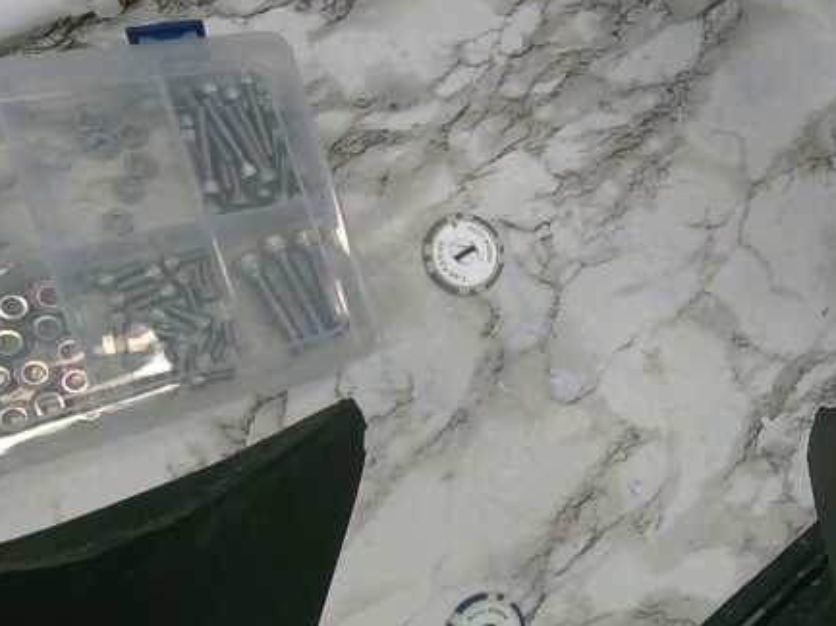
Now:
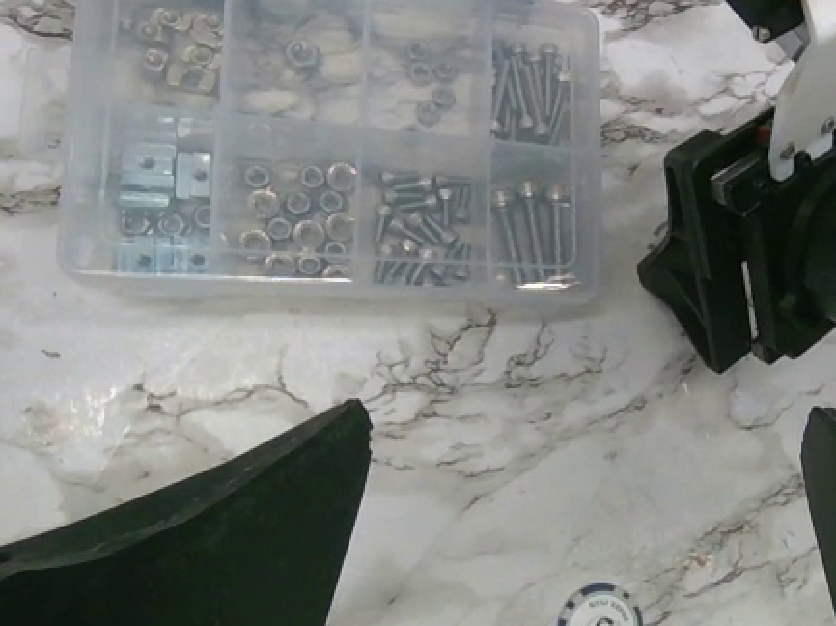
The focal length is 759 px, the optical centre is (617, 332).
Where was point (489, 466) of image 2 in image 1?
hidden
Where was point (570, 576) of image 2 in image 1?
[442, 601]
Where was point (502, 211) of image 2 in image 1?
[255, 274]
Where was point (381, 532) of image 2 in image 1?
out of view
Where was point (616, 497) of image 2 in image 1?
[464, 512]
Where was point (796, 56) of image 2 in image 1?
moved
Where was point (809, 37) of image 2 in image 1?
moved
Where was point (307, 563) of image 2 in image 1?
on the gripper
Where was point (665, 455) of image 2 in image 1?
[500, 456]
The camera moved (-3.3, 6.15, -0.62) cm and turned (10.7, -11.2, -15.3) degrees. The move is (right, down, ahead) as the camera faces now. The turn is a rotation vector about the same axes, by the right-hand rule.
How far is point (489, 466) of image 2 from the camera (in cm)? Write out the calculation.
Same point in image 1: hidden, so can't triangulate
Depth ~ 34.1 cm
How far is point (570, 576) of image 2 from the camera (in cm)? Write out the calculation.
Same point in image 1: (442, 601)
Lens distortion: small
Without the rotation = (442, 601) rotated by (-10.7, 11.2, 15.3) degrees = (498, 719)
Disparity in y = 719 - 576 = 143 px
Pixels from centre = 719 - 332 = 387 px
Depth = (focal length * move down - pixels from centre * move ahead) / disparity = (759 * 6.15 - 387 * (-0.62)) / 143 = (4667.85 - (-239.94)) / 143 = 4907.79 / 143 = 34.3 cm
